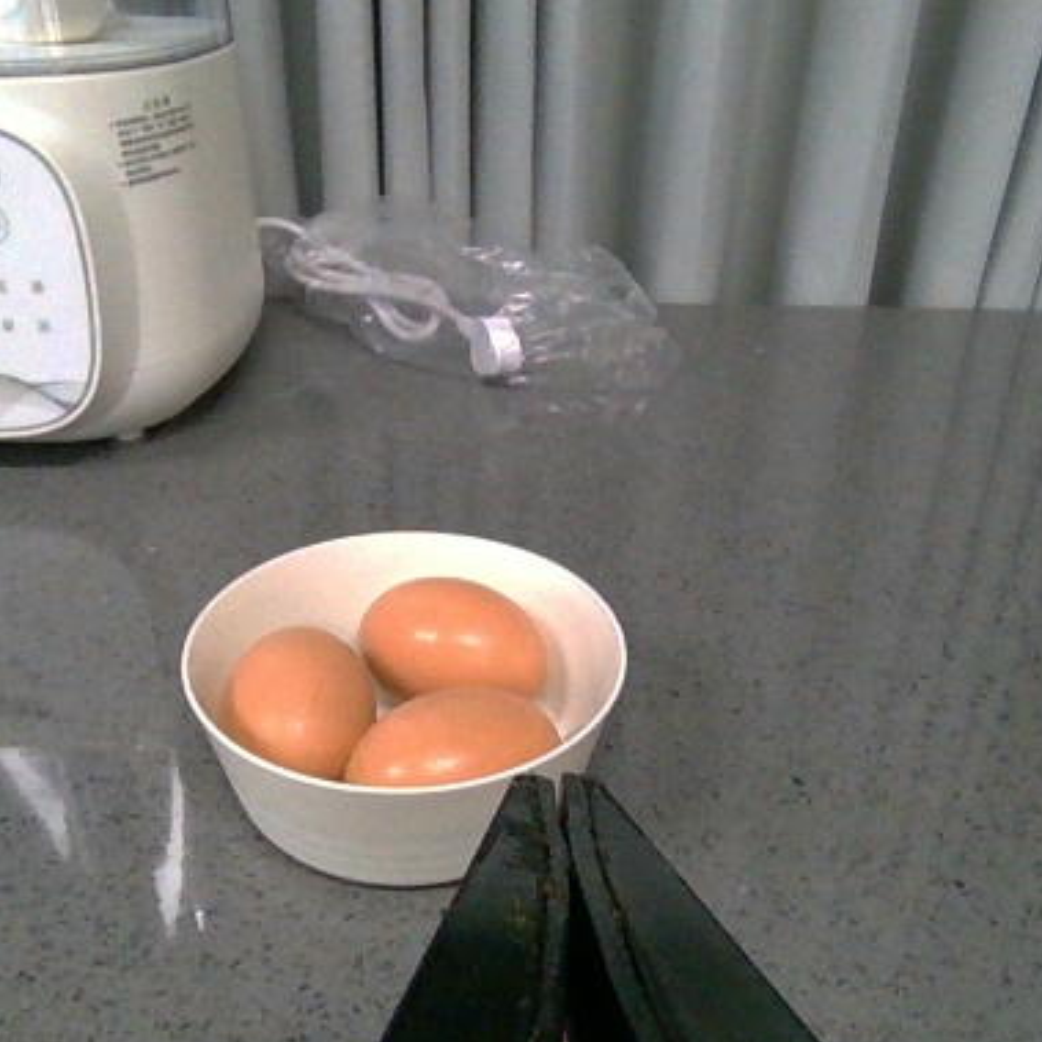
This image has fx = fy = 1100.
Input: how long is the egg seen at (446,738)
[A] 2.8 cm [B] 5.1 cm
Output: B
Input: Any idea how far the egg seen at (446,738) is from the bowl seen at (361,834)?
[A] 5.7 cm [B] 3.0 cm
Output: B
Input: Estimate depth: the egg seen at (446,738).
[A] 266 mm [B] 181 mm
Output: A
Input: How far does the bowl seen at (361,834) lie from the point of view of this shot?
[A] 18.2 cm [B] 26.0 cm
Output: B
